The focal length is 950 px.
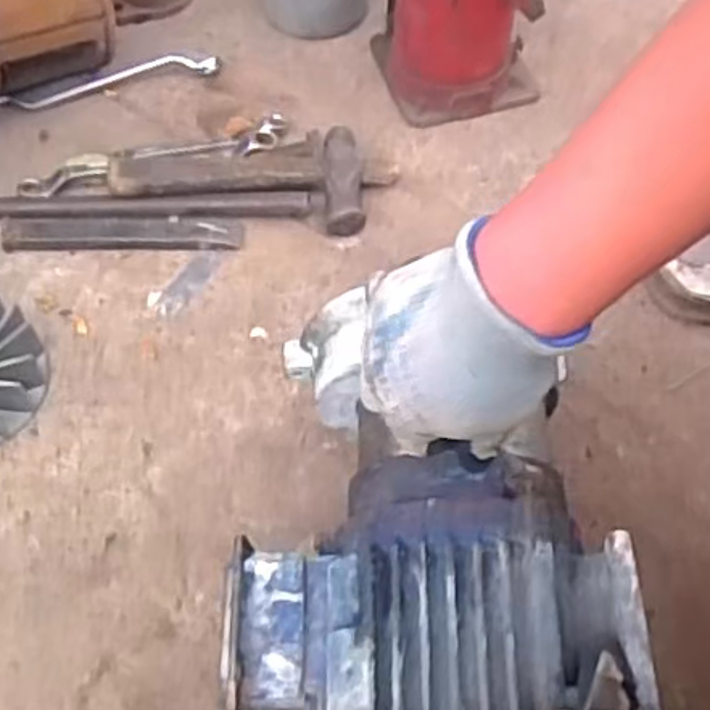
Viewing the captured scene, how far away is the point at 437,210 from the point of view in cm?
91.4

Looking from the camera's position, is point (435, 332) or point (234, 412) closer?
point (435, 332)

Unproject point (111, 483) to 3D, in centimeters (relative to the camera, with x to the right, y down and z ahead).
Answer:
(-20.3, 10.7, 78.7)

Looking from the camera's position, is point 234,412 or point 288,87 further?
point 288,87

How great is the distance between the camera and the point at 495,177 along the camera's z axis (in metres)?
0.936

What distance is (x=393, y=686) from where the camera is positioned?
20.96 inches

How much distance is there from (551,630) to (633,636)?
46 mm

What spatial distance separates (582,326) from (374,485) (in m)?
0.226

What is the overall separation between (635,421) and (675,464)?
1.90 inches

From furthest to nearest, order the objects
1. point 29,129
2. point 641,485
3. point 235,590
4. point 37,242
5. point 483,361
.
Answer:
1. point 29,129
2. point 37,242
3. point 641,485
4. point 235,590
5. point 483,361

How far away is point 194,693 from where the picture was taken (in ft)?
2.307

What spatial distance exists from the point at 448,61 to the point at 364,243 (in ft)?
0.693

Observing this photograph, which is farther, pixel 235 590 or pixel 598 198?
pixel 235 590

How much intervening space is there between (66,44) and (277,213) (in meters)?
0.283

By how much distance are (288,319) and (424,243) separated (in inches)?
5.89

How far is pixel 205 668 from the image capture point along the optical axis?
712 mm

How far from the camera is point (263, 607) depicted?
1.940ft

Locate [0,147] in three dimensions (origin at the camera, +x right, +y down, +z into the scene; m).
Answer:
(-0.373, -0.219, 0.991)

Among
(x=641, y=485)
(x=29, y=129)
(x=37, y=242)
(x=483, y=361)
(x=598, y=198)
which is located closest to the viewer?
(x=598, y=198)

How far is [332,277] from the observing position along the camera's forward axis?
879mm

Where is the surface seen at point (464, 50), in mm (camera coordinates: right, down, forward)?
(108, -300, 938)

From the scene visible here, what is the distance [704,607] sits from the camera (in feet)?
2.372

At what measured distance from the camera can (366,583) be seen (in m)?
0.566
